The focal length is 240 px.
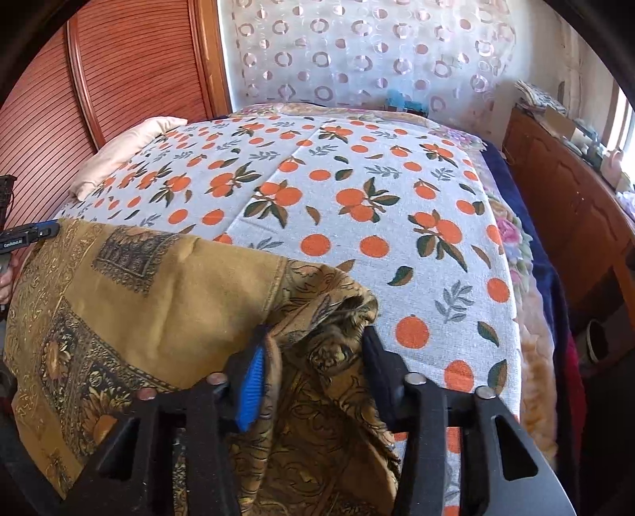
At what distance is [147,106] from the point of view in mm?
660

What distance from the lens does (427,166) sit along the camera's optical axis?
22.5cm

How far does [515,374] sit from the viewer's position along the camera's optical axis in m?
0.10

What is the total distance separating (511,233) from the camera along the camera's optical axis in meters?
0.52

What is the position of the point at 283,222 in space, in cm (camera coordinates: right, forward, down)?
(-2.6, 17.8, -3.4)

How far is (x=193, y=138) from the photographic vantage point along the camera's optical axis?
30.9 centimetres

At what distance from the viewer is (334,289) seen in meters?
0.11

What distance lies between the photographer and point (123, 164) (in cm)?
29.9

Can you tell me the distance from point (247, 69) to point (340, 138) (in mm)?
2024

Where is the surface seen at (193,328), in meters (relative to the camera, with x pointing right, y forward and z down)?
(-0.057, 0.101, 0.027)

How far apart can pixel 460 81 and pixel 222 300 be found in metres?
1.92

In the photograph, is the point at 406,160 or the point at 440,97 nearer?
the point at 406,160

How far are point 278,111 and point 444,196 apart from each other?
3.886 feet

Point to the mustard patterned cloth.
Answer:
(150, 301)

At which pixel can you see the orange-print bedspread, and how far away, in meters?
(357, 190), 0.199 meters

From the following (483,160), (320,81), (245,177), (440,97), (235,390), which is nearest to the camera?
(235,390)

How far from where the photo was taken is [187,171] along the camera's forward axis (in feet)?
0.79

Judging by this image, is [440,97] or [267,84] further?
[267,84]

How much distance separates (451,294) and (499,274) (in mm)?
51
